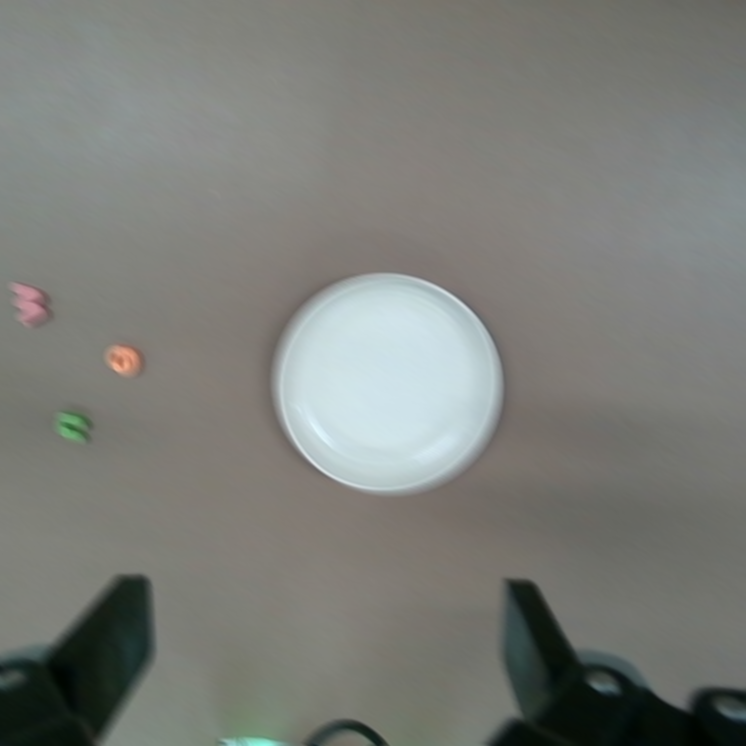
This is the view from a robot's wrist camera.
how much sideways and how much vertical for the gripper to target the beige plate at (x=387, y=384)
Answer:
right: 2.9 centimetres, up: 0.6 centimetres
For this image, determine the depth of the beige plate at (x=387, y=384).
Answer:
about 55.5 centimetres
